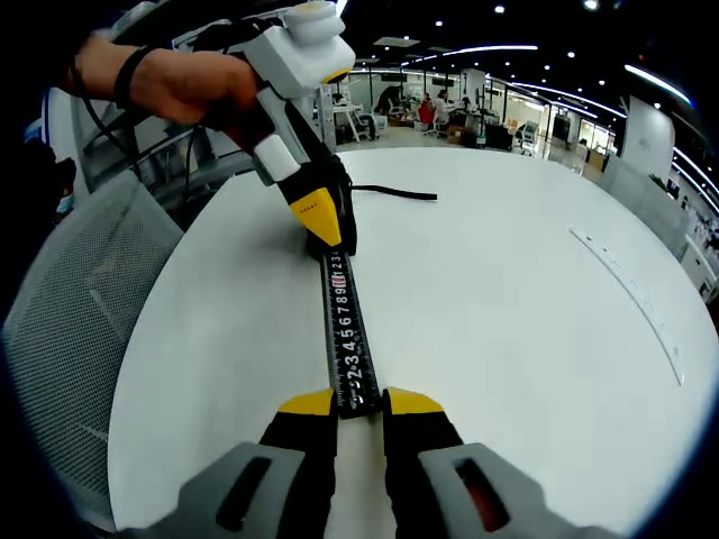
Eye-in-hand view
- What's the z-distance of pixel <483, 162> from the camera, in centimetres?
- 47.2 centimetres
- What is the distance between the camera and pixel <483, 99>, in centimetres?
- 361.9 centimetres
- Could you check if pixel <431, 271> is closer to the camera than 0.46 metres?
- yep
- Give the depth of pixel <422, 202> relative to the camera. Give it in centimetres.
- 30.0 centimetres
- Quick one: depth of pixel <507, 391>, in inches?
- 4.6 inches
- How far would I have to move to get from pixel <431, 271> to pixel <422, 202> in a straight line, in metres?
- 0.138 metres
